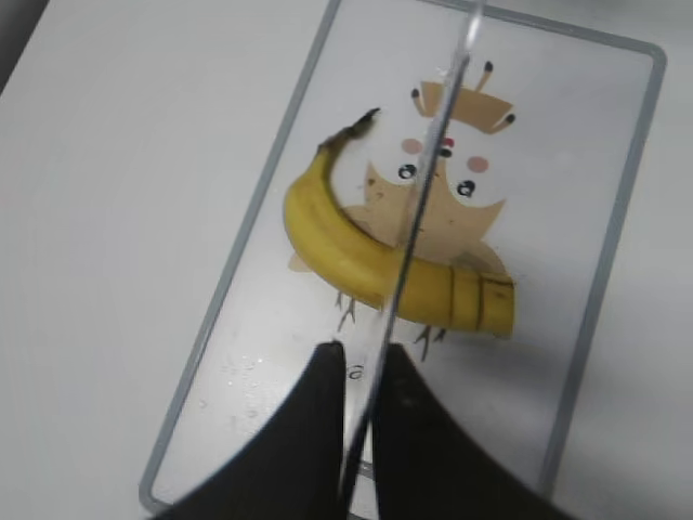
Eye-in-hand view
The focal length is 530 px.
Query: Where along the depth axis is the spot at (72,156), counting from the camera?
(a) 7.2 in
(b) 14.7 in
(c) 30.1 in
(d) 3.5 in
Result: (b) 14.7 in
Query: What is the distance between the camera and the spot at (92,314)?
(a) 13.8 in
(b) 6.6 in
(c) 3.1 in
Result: (a) 13.8 in
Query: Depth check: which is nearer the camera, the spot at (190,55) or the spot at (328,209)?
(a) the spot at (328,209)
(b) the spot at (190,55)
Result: (a) the spot at (328,209)
